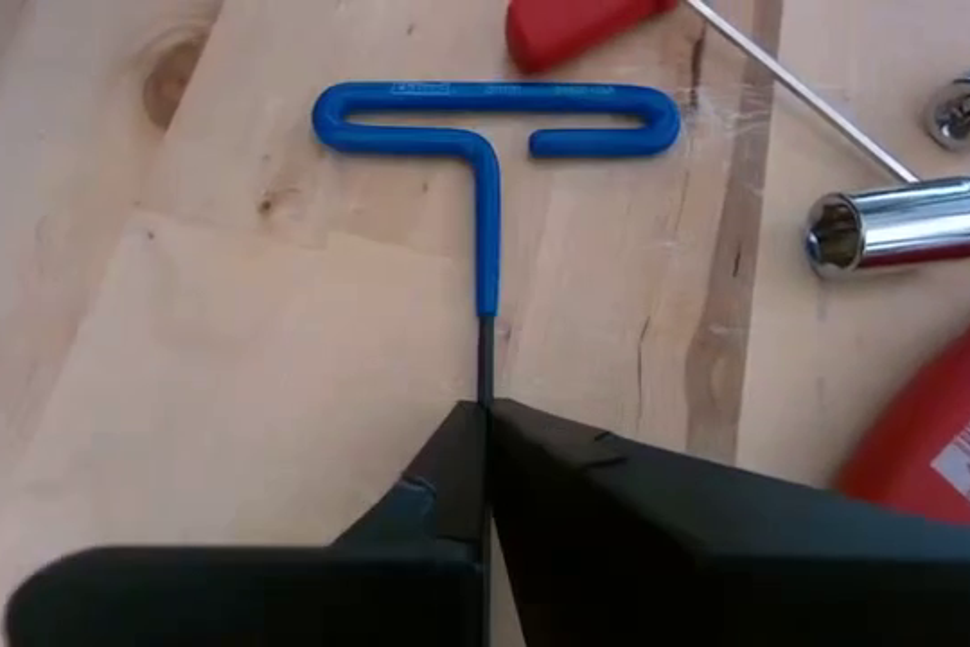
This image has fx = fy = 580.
To widen the gap between the silver socket at 900,227 and the blue T-handle hex key at 487,216 by nudging only the blue T-handle hex key at 487,216, which side of the blue T-handle hex key at 487,216 do you touch, right or left, in the camera's view?
=> right
Once the image is turned upside down by a half-turn rotation, is the silver socket at 900,227 on the left or right of the blue T-handle hex key at 487,216?
=> left
